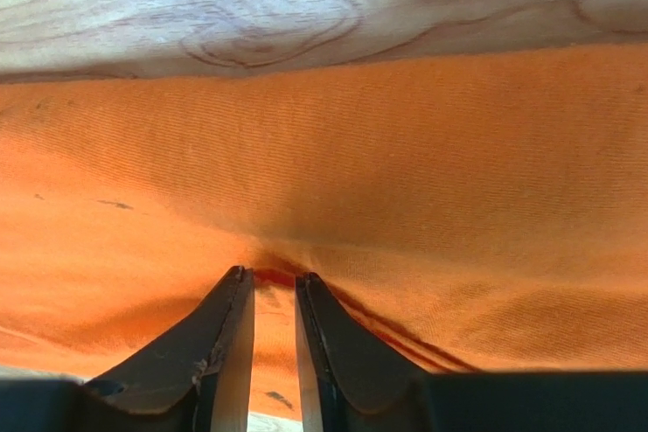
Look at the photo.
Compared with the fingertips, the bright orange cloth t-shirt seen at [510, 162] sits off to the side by 4.4 cm to the right.
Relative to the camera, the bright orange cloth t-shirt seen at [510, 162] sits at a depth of 10.3 cm.
